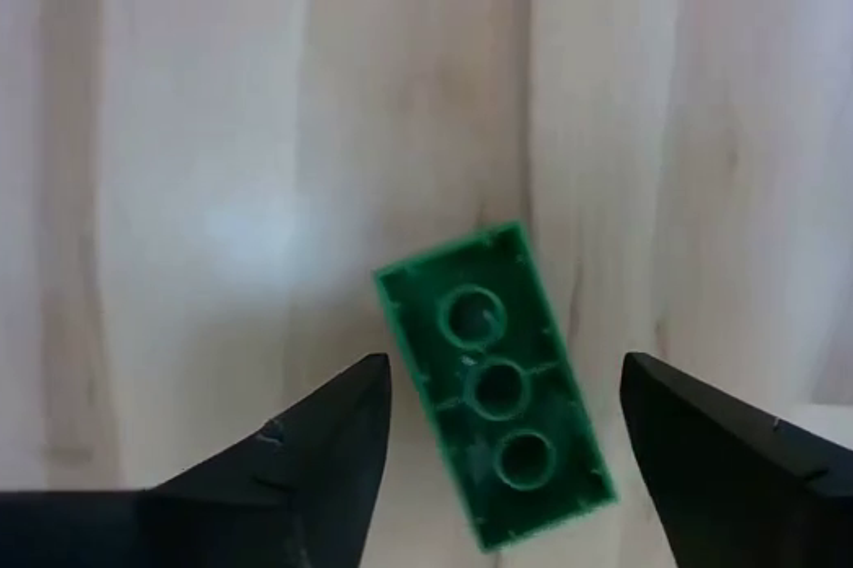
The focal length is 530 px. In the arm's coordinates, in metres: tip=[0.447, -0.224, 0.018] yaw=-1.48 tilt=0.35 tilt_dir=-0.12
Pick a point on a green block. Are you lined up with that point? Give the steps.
Green block: at (462, 294)
Spot straight below the gripper: (517, 376)
Gap right in the image: about -0.012 m
Gap up in the image: about 0.017 m
Image right, in the arm's axes = (cos(yaw), sin(yaw)) = (cos(-1.48), sin(-1.48)) = (0.091, -0.996)
Image up, in the arm's axes = (-sin(yaw), cos(yaw)) = (0.996, 0.091)
Move = gap right * image right + gap up * image up = -0.012 * (0.091, -0.996) + 0.017 * (0.996, 0.091) = (0.016, 0.013) m
Target = tip + move = (0.447, -0.224) + (0.016, 0.013) = (0.463, -0.211) m
Distance to move = sqrt(0.016^2 + 0.013^2) = 0.021 m
Lined up (within 0.02 m)? 0.021 >= 0.02, so no
